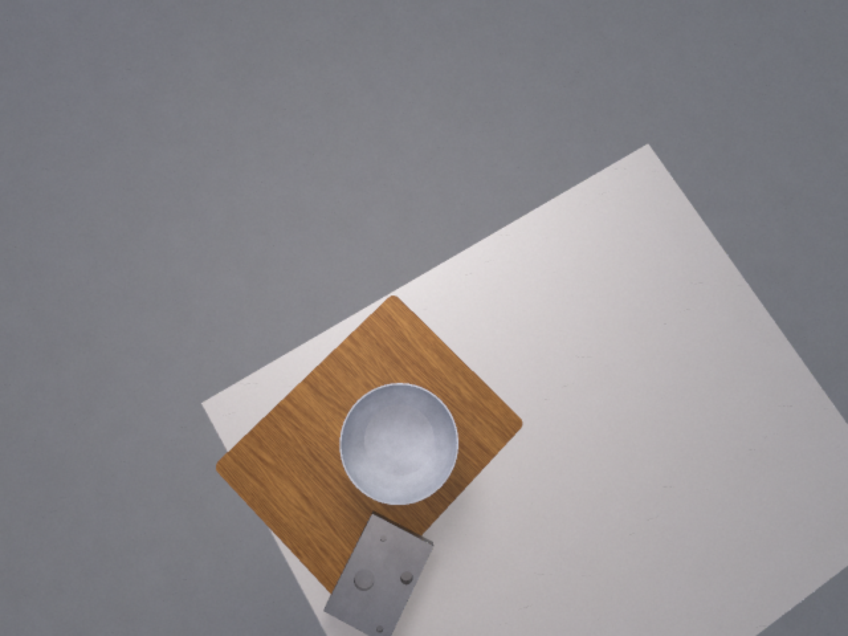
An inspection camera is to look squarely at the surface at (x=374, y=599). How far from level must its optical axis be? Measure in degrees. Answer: About 90 deg
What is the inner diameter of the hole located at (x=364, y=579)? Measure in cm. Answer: About 2.9 cm
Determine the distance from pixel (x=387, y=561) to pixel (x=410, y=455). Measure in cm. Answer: About 14.5 cm
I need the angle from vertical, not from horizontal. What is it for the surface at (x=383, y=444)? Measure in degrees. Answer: About 90 deg
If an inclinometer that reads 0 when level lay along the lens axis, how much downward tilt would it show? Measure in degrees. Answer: About 80 deg
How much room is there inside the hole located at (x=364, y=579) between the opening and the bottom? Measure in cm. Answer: About 1.1 cm
